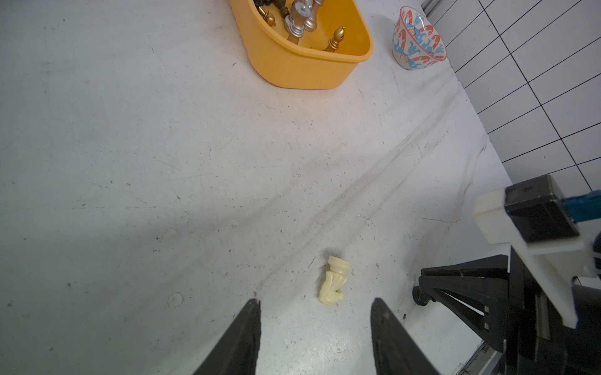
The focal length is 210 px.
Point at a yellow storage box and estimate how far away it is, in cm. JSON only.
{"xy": [302, 68], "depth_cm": 23.5}
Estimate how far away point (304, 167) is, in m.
0.242
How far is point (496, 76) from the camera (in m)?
0.539
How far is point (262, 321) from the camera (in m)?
0.174
